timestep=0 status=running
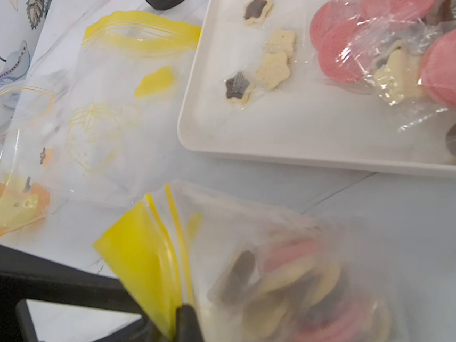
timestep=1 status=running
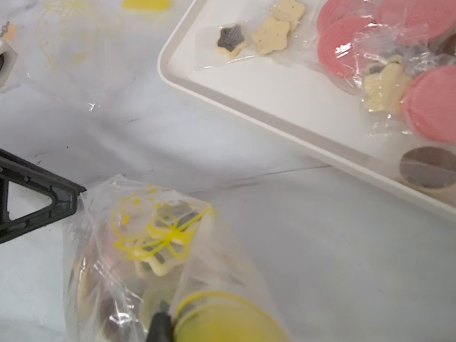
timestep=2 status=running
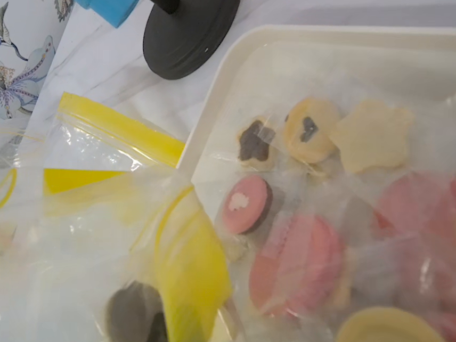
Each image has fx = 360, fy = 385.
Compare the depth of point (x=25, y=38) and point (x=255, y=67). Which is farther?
Point (x=25, y=38) is further away.

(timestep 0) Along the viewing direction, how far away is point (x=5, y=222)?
Looks like 45.6 centimeters.

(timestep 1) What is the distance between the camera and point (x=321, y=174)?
About 27.0 centimeters.

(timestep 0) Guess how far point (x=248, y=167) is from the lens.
About 31.2 centimeters from the camera.

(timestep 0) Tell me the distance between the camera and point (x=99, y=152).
Maybe 42.9 centimeters.

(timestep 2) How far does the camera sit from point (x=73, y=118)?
The depth is 29.3 centimeters.

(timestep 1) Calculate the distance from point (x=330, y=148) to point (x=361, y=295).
About 8.9 centimeters apart.

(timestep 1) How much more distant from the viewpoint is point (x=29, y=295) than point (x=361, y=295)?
Depth difference is 5.9 centimeters.

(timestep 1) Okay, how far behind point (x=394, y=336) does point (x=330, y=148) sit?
3.6 centimeters, approximately.

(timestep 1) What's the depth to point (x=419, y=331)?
It's 22.9 centimeters away.

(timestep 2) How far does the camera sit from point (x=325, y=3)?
It's about 21.9 centimeters away.

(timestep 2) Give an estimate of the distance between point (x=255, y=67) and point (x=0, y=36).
Roughly 54.8 centimeters in a straight line.

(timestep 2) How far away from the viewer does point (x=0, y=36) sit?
I'd say 55.1 centimeters.

